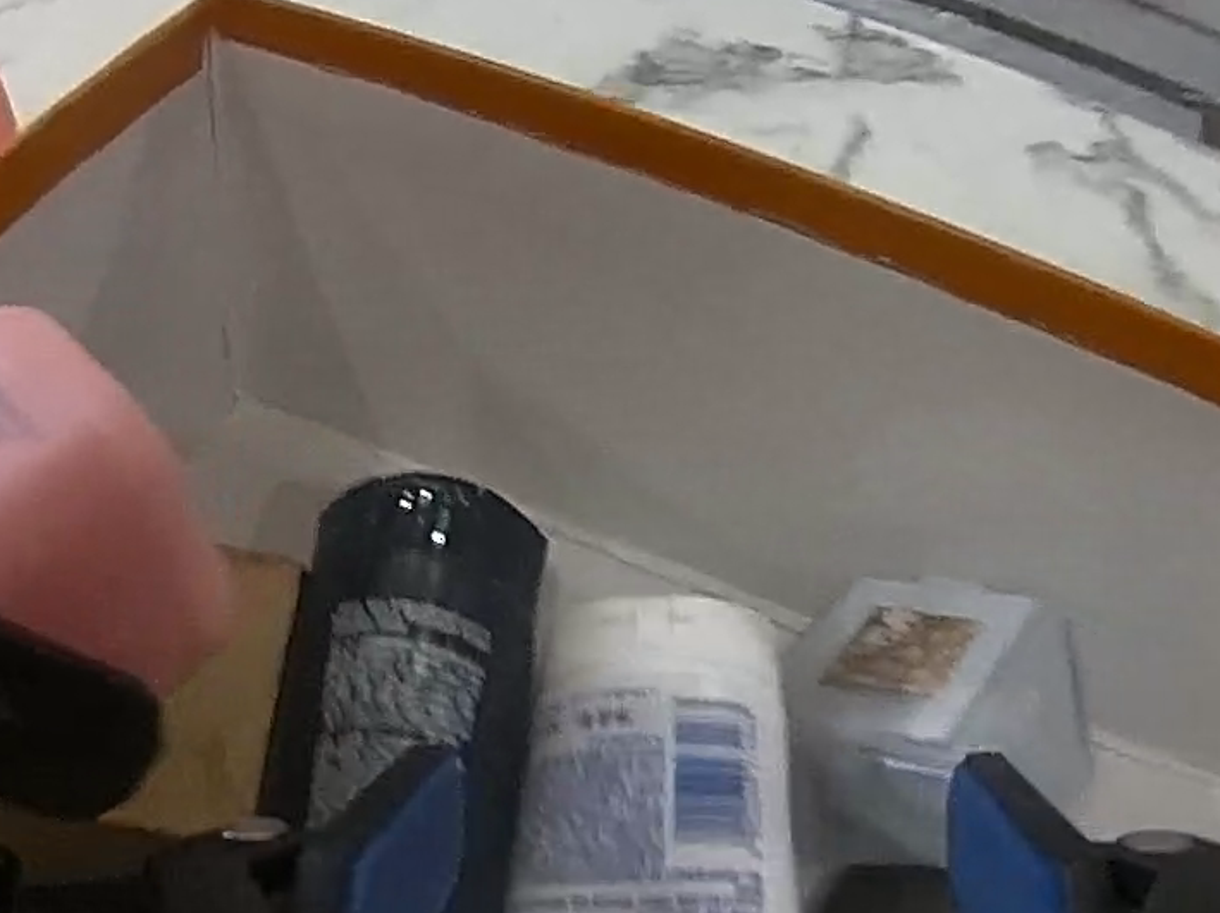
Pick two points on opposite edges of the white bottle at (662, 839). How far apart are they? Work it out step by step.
Real size ~ 4.3 cm
Endpoints: (518, 839), (792, 839)
Apparent size = 792 - 518 = 274 px
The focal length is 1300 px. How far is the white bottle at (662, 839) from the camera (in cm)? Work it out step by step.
Depth = focal length * real size / apparent size = 1300 * 4.3 / 274 = 20.4 cm
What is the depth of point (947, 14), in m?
1.408
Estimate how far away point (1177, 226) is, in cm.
45.0
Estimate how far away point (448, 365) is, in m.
0.270
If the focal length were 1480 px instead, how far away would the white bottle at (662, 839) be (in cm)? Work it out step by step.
Depth = focal length * real size / apparent size = 1480 * 4.3 / 274 = 23.2 cm
